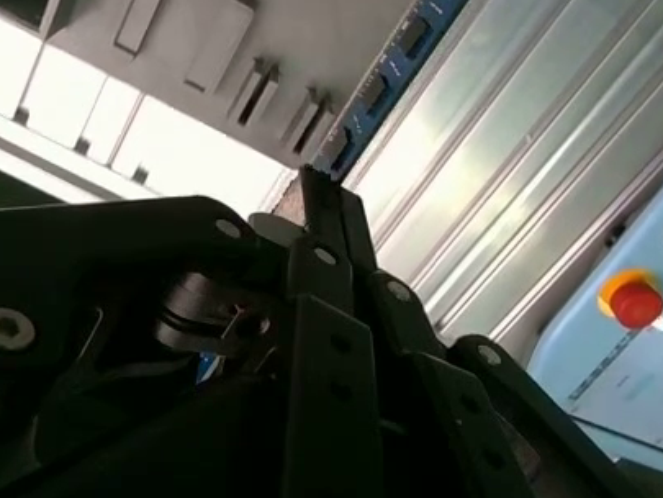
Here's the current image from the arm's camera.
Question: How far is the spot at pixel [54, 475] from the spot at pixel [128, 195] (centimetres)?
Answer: It's about 36.7 centimetres.

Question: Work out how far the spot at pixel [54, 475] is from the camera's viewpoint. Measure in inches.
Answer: 2.4 inches.

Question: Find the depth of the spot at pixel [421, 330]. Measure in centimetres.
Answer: That's 12.0 centimetres.

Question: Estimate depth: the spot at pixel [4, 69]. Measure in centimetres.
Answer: About 36.4 centimetres from the camera.

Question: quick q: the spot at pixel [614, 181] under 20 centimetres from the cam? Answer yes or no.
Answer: No.

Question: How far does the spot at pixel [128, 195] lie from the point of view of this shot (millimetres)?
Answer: It's about 409 millimetres away.

